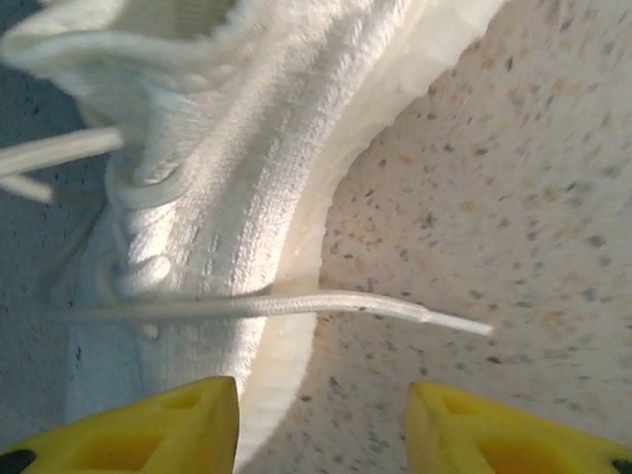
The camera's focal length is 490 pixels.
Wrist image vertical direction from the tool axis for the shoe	up
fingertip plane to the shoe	2 centimetres
